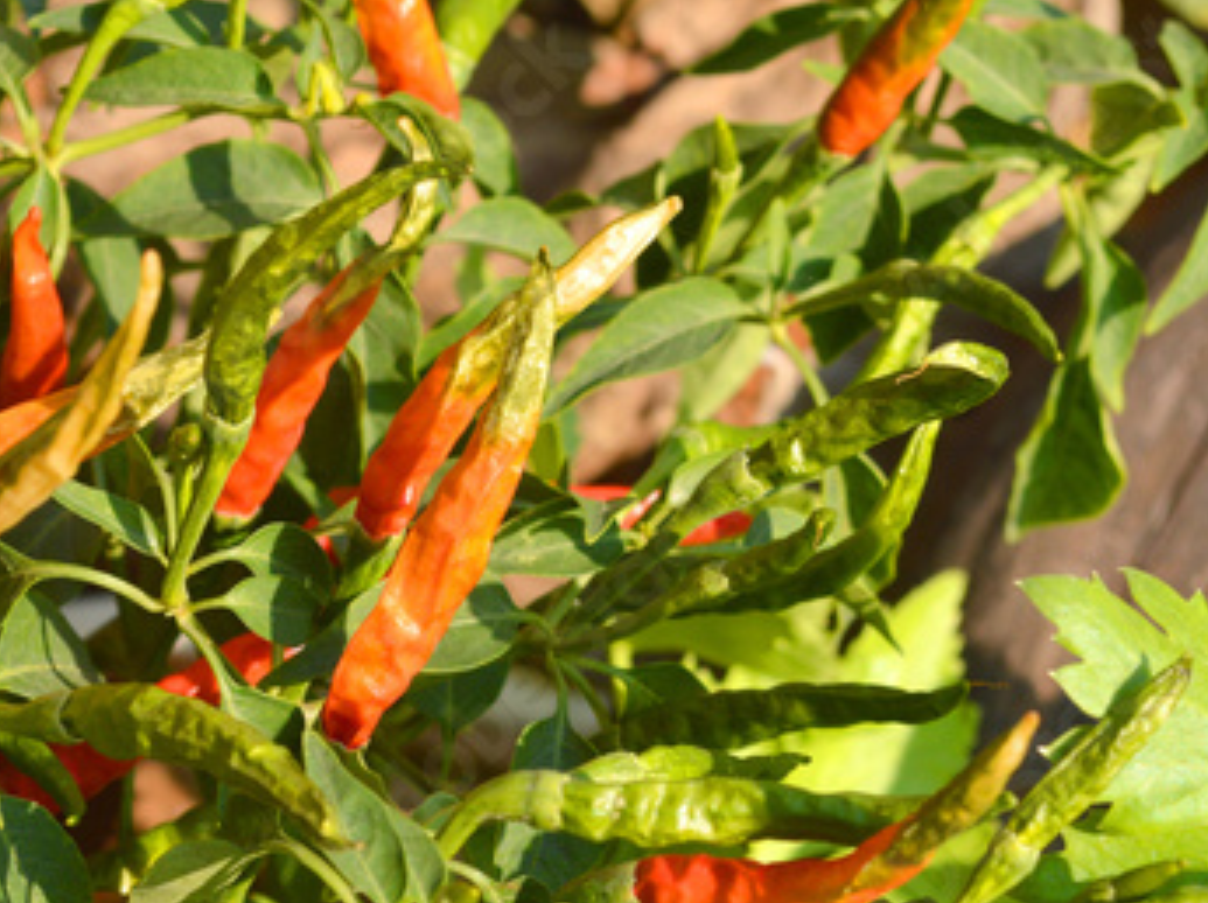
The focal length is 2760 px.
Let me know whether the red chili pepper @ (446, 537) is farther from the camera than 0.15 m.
yep
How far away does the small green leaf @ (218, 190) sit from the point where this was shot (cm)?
36.4 cm
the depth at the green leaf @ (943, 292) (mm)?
349 mm
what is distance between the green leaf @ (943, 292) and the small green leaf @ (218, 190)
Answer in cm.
9.5 cm
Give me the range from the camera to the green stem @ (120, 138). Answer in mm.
362 mm
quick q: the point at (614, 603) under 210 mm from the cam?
nope
